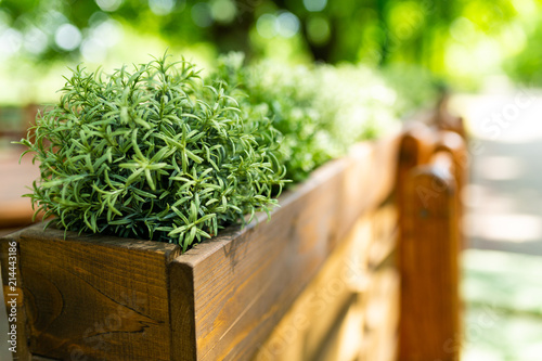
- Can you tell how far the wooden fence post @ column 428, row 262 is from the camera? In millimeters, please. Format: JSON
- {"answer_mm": 1204}
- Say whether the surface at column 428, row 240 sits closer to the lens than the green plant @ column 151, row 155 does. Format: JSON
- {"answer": false}
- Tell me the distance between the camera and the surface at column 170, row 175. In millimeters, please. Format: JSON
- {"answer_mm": 713}
